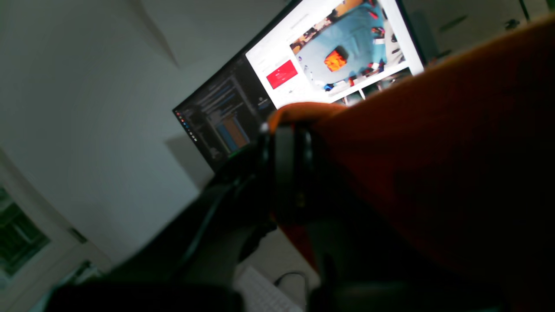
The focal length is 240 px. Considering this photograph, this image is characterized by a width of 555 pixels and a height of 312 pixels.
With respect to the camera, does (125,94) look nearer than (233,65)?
No

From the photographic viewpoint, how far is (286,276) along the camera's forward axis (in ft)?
1.93

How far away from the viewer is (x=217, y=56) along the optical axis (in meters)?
0.79

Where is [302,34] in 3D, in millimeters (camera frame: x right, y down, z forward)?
(39, -242, 457)

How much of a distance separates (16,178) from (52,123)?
14.69 inches

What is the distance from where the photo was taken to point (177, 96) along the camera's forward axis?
2.757ft

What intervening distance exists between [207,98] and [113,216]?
77.4 cm

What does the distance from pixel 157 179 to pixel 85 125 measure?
33.1 centimetres

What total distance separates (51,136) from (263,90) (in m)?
0.93

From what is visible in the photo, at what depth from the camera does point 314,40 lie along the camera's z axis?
45.1 centimetres

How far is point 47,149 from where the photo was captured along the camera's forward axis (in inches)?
36.65

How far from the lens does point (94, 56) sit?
80.7 cm

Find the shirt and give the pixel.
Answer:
(433, 152)

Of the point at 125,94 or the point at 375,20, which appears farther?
the point at 125,94

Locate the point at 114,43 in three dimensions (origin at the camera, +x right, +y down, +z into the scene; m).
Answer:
(-0.568, -0.391, 0.791)

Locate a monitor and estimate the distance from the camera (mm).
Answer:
[329,56], 452 mm

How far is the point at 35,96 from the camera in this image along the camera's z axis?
85.9 centimetres

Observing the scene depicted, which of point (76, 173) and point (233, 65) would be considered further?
point (76, 173)

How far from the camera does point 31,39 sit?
0.79 m
